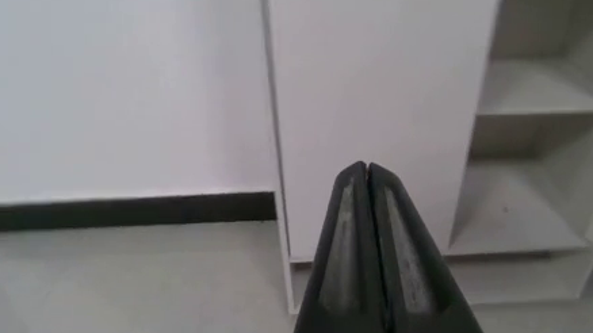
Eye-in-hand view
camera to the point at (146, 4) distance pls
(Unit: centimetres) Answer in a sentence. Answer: In camera coordinates, the point at (146, 4) has a depth of 54.1 cm.
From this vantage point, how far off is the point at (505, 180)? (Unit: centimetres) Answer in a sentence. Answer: The estimated depth of the point at (505, 180) from the camera is 60.3 cm.
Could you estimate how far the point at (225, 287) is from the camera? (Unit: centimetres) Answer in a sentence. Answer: In this image, the depth of the point at (225, 287) is roughly 59.3 cm.
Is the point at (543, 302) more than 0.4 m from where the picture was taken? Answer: yes
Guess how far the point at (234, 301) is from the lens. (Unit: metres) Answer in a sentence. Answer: Along the camera's viewing axis, the point at (234, 301) is 0.577 m out.
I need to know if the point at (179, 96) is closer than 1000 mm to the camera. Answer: yes
